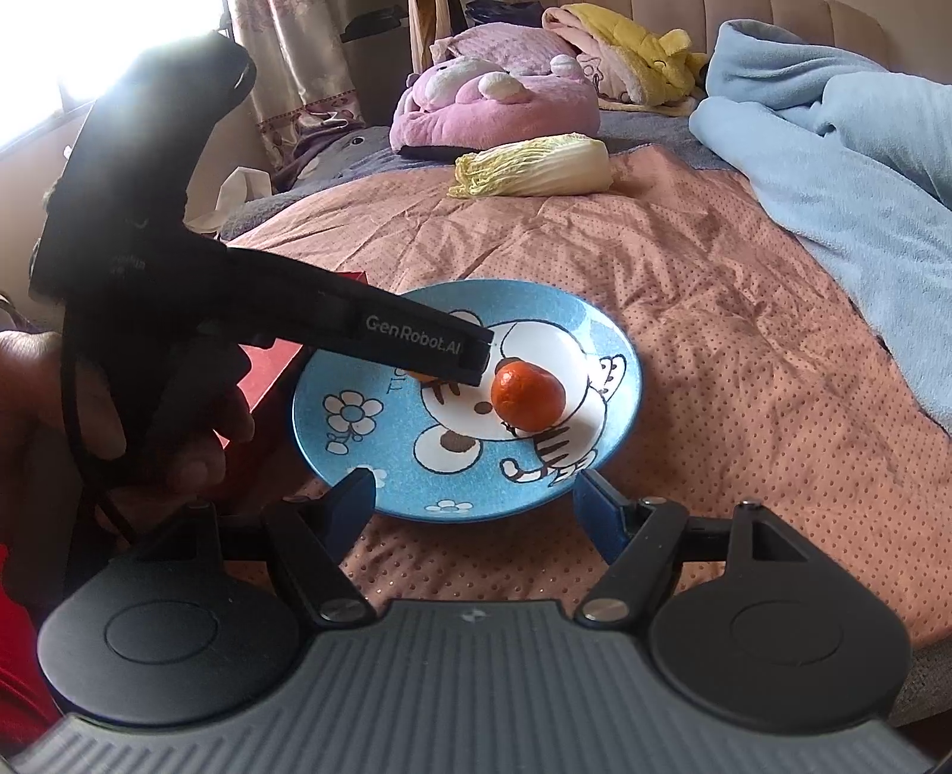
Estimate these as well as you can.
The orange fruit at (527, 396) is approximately 4.1cm in width.
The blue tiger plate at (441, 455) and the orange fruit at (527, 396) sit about 5.9cm from each other.
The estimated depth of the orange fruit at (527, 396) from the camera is 23.5cm.
